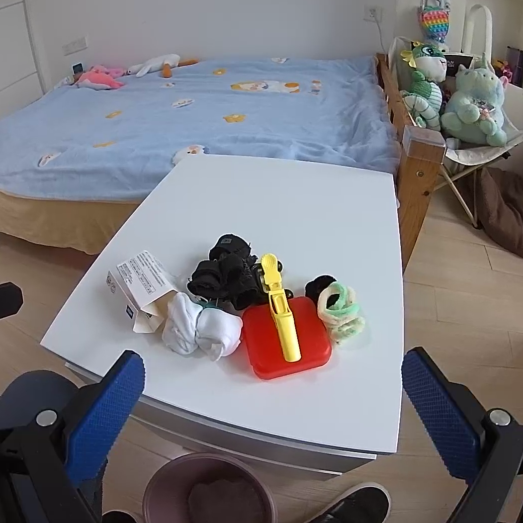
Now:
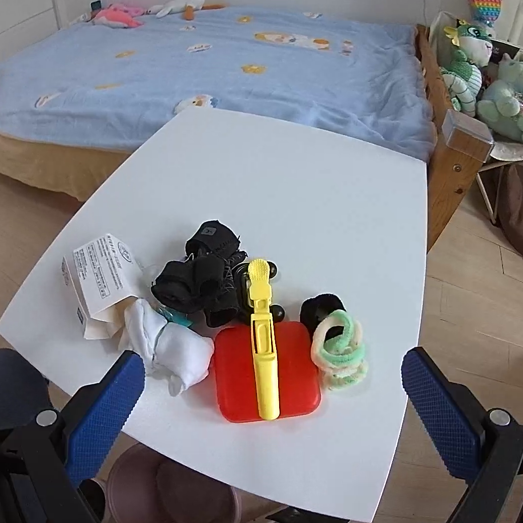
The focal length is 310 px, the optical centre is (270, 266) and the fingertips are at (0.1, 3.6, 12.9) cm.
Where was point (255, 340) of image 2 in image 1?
[274, 307]
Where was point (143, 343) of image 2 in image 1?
[186, 322]
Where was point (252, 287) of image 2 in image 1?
[265, 275]
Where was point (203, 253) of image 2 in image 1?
[225, 255]
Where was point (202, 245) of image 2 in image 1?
[223, 250]
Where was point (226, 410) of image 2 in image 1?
[258, 366]
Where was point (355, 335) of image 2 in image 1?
[349, 296]
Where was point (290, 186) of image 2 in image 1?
[283, 206]
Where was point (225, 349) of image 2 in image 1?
[251, 322]
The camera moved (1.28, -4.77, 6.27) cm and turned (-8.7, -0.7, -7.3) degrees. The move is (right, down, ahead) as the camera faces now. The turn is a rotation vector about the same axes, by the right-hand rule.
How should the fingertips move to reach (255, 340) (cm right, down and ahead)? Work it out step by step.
Match in image 1: (274, 307)
Lens distortion: small
Corrected for the turn = (274, 307) rotated by (8.7, 0.7, 7.3) degrees = (276, 260)
Disparity in y = 260 - 340 = -80 px
Pixels from centre = 260 - 266 = -6 px
Depth = (focal length × move down - pixels from centre × move ahead) / disparity = (310 × (-4.77) - (-6) × 6.27) / (-80) = (-1478.7 - (-37.62)) / (-80) = -1441.08 / (-80) = 18.0 cm
Right of the camera = (x - centre x) × depth / focal length = (255 - 270) × 18.0 / 310 = -0.9 cm
Down from the camera = (y - centre y) × depth / focal length = (340 - 266) × 18.0 / 310 = 4.3 cm
From the fingertips = (right, down, depth) - fingertips = (-0.9, 4.3, 18.0) - (0.1, 3.6, 12.9) = (-1.0, 0.7, 5.1) cm
Is that point where the fingertips would close? no
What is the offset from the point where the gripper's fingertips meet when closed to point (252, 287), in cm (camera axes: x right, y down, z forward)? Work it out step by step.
Match in image 1: (265, 275)
Lens distortion: small
Corrected for the turn = (265, 275) rotated by (8.7, 0.7, 7.3) degrees = (271, 227)
Disparity in y = 227 - 287 = -60 px
Pixels from centre = 227 - 266 = -39 px
Depth = (focal length × move down - pixels from centre × move ahead) / disparity = (310 × (-4.77) - (-39) × 6.27) / (-60) = (-1478.7 - (-244.53)) / (-60) = -1234.17 / (-60) = 20.6 cm
Right of the camera = (x - centre x) × depth / focal length = (252 - 270) × 20.6 / 310 = -1.2 cm
Down from the camera = (y - centre y) × depth / focal length = (287 - 266) × 20.6 / 310 = 1.4 cm
From the fingertips = (right, down, depth) - fingertips = (-1.2, 1.4, 20.6) - (0.1, 3.6, 12.9) = (-1.3, -2.2, 7.7) cm
Is that point where the fingertips would close? no
